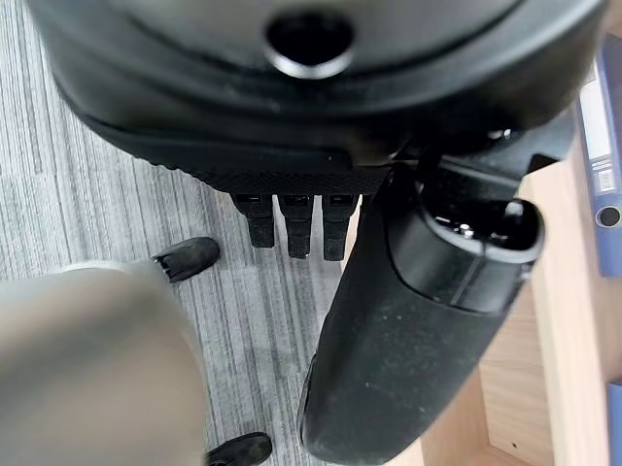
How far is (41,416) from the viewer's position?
0.341ft

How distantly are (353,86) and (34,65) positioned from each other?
75.6 centimetres

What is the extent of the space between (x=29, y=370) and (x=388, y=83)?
0.157 metres

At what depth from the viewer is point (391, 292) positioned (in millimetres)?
55

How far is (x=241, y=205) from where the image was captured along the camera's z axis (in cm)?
13.3

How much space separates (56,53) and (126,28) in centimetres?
1.5

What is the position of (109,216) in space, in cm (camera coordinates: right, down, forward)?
(-39.0, -5.2, 53.7)

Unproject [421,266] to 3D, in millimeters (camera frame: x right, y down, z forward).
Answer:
(17, 4, 51)

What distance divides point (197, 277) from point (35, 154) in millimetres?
339

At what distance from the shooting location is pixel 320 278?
0.696 metres

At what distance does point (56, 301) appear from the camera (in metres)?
0.141

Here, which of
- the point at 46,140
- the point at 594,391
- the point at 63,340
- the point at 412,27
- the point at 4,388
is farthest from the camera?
the point at 46,140

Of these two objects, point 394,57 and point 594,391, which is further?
point 594,391

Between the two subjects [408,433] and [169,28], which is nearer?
[169,28]

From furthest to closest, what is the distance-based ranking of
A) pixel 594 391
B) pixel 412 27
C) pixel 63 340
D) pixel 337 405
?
pixel 594 391 > pixel 63 340 > pixel 337 405 > pixel 412 27

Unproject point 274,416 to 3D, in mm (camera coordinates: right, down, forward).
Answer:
(-109, 370, 641)

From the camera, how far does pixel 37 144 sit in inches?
19.90

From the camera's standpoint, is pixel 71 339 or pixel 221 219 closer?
pixel 71 339

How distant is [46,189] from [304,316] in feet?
1.748

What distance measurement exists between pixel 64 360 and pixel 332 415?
4.82 inches

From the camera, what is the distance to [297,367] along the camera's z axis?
66.6 centimetres

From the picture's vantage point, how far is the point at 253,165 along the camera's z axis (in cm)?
6.4

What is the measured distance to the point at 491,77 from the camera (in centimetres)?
4.3
